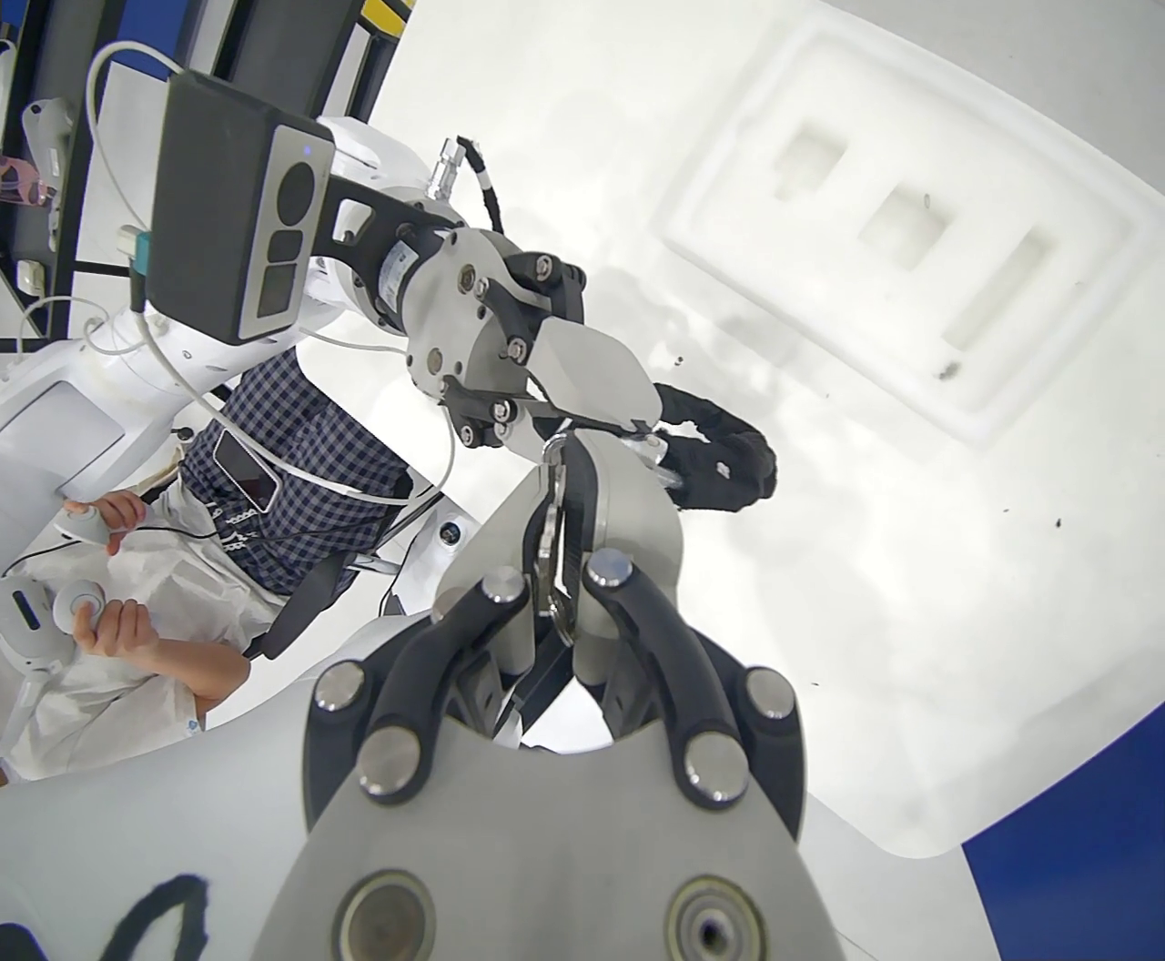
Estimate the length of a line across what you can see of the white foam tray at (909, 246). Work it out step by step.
True span ≈ 21.8 cm
Edges: (826, 348), (997, 90)
Span in the image = √((997 - 826)² + (348 - 90)²) = 310 px
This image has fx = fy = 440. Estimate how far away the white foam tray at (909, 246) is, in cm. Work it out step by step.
Depth = focal length × true span / span in the image = 440 × 21.8 / 310 = 30.9 cm
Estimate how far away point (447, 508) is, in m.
0.90
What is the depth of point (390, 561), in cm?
96.5
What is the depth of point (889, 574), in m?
0.39
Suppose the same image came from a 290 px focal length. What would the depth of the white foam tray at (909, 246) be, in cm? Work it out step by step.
Depth = focal length × true span / span in the image = 290 × 21.8 / 310 = 20.4 cm
